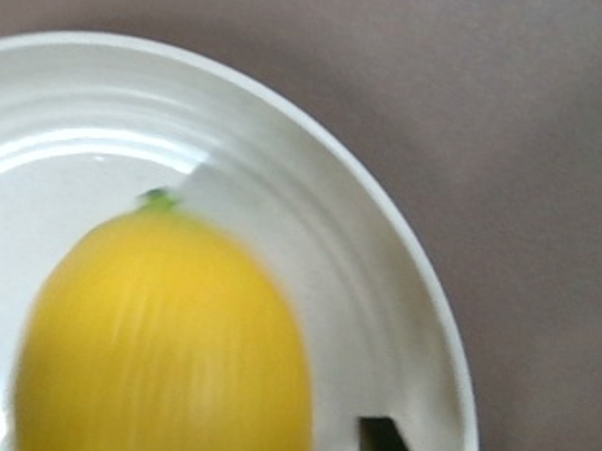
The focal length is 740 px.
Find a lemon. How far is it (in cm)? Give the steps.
Pixel: (163, 388)
Edges: (14, 405), (311, 405)
Span in the image = 311 - 14 = 297 px
Physical span ≈ 6.9 cm
Depth = focal length * physical span / span in the image = 740 * 6.9 / 297 = 17.2 cm
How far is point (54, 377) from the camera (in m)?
0.166
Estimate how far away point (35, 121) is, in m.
0.200
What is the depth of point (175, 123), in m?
0.191
